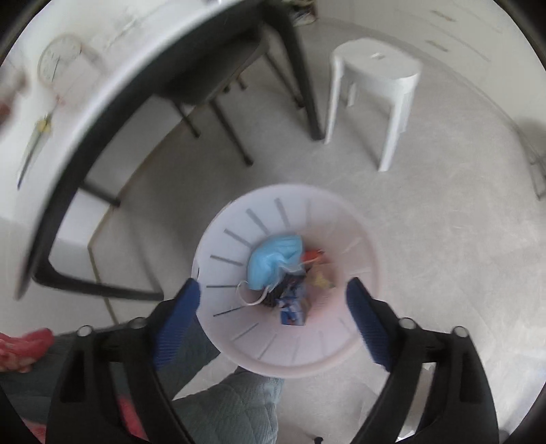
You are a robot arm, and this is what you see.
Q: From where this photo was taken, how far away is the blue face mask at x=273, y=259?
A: The depth of the blue face mask at x=273, y=259 is 39.3 cm.
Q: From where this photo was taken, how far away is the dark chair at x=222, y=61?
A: The depth of the dark chair at x=222, y=61 is 56.2 cm.
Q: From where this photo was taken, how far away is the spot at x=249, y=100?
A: The depth of the spot at x=249, y=100 is 106.2 cm.
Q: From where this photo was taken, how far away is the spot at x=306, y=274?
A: The depth of the spot at x=306, y=274 is 44.2 cm.
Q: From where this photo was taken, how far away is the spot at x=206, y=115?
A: The depth of the spot at x=206, y=115 is 111.8 cm.
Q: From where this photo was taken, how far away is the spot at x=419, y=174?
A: The depth of the spot at x=419, y=174 is 73.3 cm.
